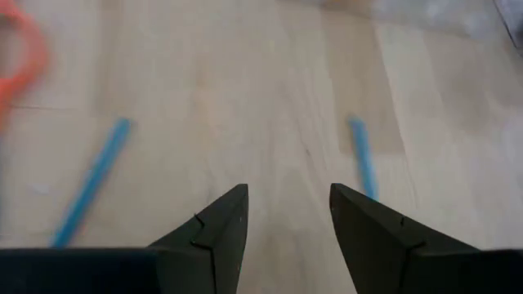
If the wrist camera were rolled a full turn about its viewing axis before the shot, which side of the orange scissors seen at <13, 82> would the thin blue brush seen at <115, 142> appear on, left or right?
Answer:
right
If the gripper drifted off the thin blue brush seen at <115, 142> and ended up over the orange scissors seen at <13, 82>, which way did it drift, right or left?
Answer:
left
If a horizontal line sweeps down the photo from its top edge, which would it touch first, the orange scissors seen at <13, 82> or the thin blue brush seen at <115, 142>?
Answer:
the orange scissors
